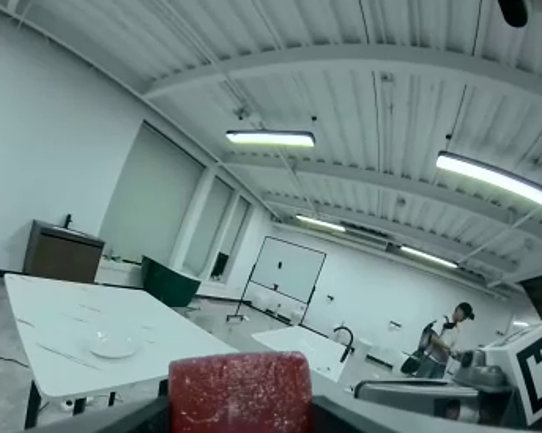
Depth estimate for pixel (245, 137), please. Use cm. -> I'd say 314.3 cm.
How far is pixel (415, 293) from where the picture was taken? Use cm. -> 484.8 cm.
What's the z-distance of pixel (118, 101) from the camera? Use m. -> 2.900 m, roughly.
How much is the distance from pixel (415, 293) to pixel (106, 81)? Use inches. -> Straight line: 266.7 in.
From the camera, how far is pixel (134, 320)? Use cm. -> Estimated at 72.8 cm.
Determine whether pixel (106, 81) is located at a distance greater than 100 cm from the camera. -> Yes.
